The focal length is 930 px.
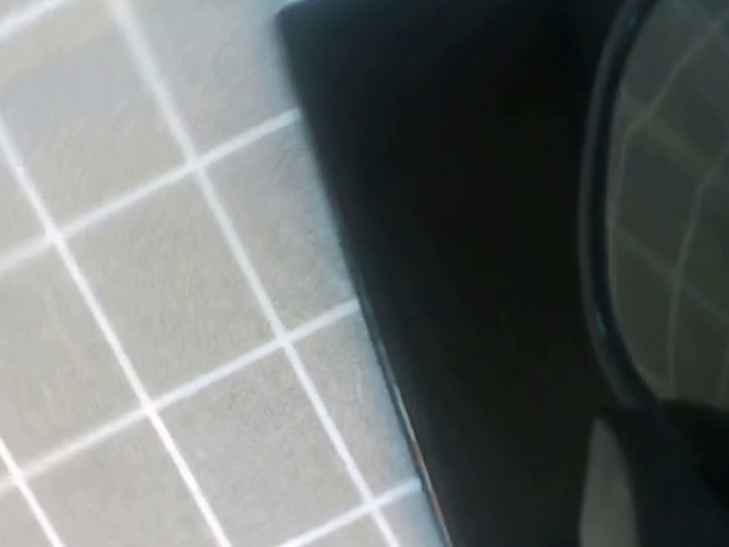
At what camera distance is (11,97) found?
0.229 m

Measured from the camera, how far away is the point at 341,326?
0.236m

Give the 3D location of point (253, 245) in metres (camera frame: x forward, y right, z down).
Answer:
(0.234, -0.028, -0.007)

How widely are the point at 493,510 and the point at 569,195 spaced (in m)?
0.080

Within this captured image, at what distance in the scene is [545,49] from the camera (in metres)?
0.219

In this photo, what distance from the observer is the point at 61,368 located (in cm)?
23.8

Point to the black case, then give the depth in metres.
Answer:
(471, 229), 0.225 metres

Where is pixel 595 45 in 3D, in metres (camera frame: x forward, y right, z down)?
(0.218, 0.053, -0.052)

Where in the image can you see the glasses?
(703, 212)

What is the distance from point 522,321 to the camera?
0.228 meters

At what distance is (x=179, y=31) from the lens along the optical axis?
228 mm

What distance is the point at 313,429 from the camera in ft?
0.786

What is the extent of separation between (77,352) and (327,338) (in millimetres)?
64

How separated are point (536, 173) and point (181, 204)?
3.41 inches

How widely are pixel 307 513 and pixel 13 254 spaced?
100 millimetres

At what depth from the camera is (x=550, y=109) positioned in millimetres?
221
